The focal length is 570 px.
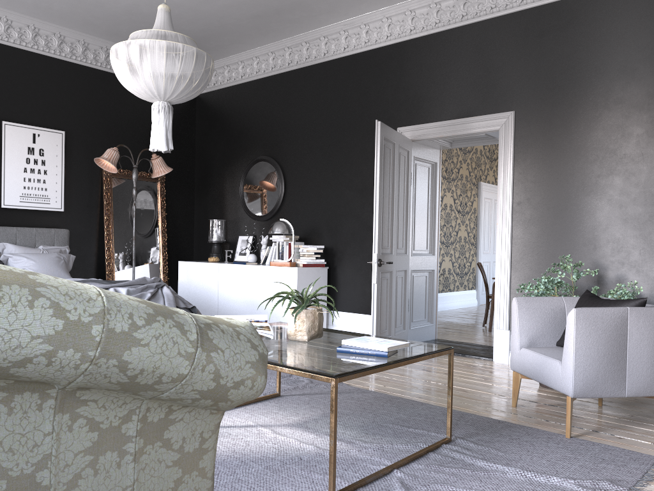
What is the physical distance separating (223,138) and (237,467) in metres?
6.53

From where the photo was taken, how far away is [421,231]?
268 inches

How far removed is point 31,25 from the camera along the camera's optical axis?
707cm

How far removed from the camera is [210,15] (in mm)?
6849

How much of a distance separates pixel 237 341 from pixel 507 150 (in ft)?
16.2

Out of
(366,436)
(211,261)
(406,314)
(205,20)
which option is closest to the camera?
(366,436)

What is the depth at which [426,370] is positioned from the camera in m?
5.30

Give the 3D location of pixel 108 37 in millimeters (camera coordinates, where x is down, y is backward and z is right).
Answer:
(-2967, -7665, -2952)

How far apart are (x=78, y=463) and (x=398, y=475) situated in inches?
75.2

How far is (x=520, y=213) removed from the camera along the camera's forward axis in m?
5.62

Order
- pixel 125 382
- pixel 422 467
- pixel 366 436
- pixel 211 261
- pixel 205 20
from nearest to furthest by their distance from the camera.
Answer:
pixel 125 382 < pixel 422 467 < pixel 366 436 < pixel 205 20 < pixel 211 261

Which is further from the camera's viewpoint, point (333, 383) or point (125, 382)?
point (333, 383)

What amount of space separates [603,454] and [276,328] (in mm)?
2115

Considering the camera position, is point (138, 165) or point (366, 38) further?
point (138, 165)

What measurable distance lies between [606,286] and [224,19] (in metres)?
5.29

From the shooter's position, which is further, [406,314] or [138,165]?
[138,165]

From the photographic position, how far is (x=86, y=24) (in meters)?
7.23

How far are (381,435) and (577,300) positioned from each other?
184 centimetres

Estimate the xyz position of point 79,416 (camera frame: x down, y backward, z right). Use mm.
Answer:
(347, -1231, -538)

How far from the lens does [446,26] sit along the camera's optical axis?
6127mm

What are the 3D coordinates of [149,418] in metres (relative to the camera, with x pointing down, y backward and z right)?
(0.39, -1.36, -0.43)

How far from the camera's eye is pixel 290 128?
25.3ft

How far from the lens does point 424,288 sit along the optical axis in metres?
6.88
